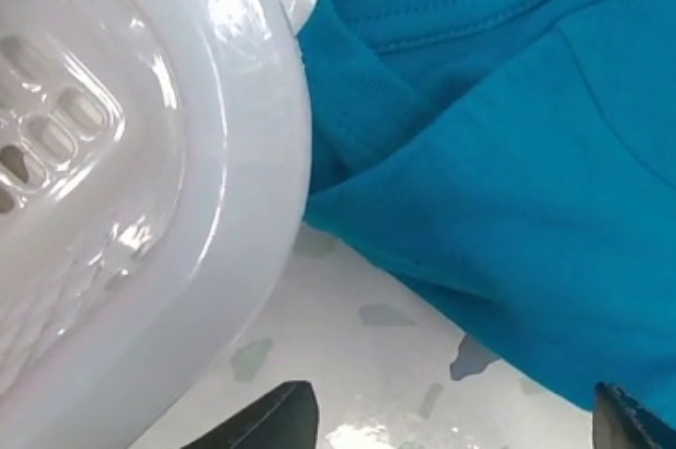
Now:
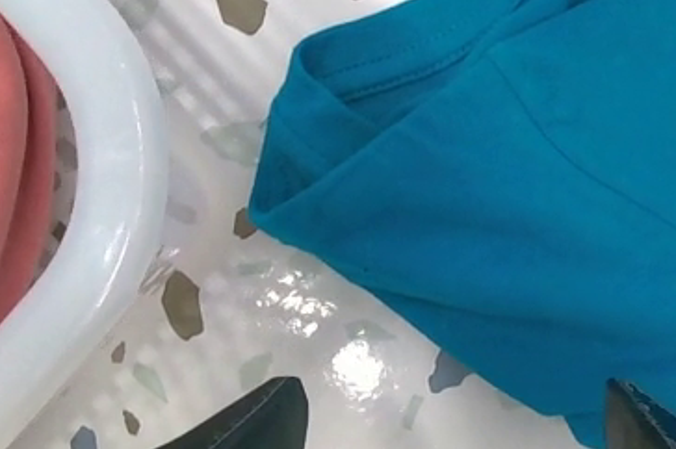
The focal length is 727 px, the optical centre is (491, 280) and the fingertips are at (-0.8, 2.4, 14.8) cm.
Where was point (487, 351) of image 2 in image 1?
[520, 342]
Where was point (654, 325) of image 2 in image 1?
out of view
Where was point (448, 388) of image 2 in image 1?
[470, 375]
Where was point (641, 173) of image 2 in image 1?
out of view
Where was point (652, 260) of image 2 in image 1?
out of view
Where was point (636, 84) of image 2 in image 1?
out of view
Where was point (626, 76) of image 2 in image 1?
out of view
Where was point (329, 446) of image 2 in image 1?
[337, 437]
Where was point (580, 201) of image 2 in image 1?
[635, 194]
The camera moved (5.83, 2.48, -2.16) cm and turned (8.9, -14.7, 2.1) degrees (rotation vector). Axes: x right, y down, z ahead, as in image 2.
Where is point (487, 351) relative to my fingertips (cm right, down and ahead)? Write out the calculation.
Match in image 1: (520, 342)
Lens distortion: small
Without the rotation = (520, 342) rotated by (-8.9, 14.7, -2.1) degrees = (721, 460)
Parallax in x = 721 - 487 = 234 px
Pixels from centre = 721 - 491 = 230 px
Depth = (focal length · move right - pixels from centre · move ahead) / parallax = (727 · 5.83 - 230 · (-2.16)) / 234 = (4238.41 - (-496.8)) / 234 = 4735.21 / 234 = 20.2 cm
Right of the camera = (x - centre x) · depth / focal length = (487 - 491) · 20.2 / 727 = -0.1 cm
Down from the camera = (y - centre y) · depth / focal length = (351 - 280) · 20.2 / 727 = 2.0 cm
From the fingertips = (right, down, depth) - fingertips = (-0.1, 2.0, 20.2) - (-0.8, 2.4, 14.8) = (0.7, -0.4, 5.4) cm
Between the fingers? no
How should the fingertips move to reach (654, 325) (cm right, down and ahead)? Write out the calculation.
Match in image 1: out of view, so can't triangulate
Depth by eye ≈ 19.4 cm
Right of the camera = (x - centre x) · depth / focal length = (654 - 491) · 19.4 / 727 = 4.3 cm
Down from the camera = (y - centre y) · depth / focal length = (325 - 280) · 19.4 / 727 = 1.2 cm
From the fingertips = (right, down, depth) - fingertips = (4.3, 1.2, 19.4) - (-0.8, 2.4, 14.8) = (5.1, -1.2, 4.6) cm
Between the fingers? no
